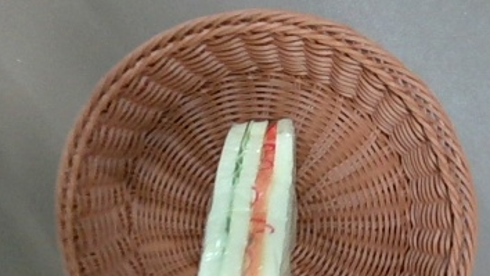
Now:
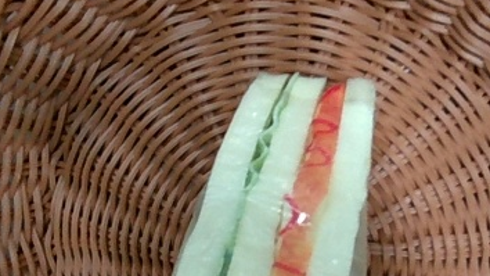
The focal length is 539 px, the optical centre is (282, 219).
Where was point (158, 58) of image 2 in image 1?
[177, 123]
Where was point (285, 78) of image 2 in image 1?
[246, 125]
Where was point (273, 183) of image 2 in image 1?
[246, 181]
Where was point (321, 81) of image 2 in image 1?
[265, 123]
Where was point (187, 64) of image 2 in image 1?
[194, 124]
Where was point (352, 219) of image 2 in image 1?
[285, 192]
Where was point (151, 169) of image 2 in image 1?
[184, 184]
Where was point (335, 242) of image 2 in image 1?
[277, 204]
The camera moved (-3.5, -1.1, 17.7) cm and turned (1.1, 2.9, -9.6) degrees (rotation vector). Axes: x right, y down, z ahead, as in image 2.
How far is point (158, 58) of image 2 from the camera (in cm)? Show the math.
In image 1: (177, 123)
Lens distortion: small
With the camera's turn undone = (177, 123) rotated by (-1.1, -2.9, 9.6) degrees = (166, 114)
Shift in y = 114 - 58 = 56 px
Pixels from centre = 114 - 219 = -105 px
Depth = (focal length · move down - pixels from centre · move ahead) / shift = (539 · (-1.1) - (-105) · 17.7) / 56 = (-592.9 - (-1858.5)) / 56 = 1265.6 / 56 = 22.6 cm
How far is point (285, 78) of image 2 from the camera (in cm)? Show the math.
In image 1: (246, 125)
Lens distortion: small
With the camera's turn undone = (246, 125) rotated by (-1.1, -2.9, 9.6) degrees = (234, 128)
Shift in x = 234 - 285 = -51 px
Pixels from centre = 234 - 282 = -48 px
Depth = (focal length · move right - pixels from centre · move ahead) / shift = (539 · (-3.5) - (-48) · 17.7) / (-51) = (-1886.5 - (-849.6)) / (-51) = -1036.9 / (-51) = 20.3 cm
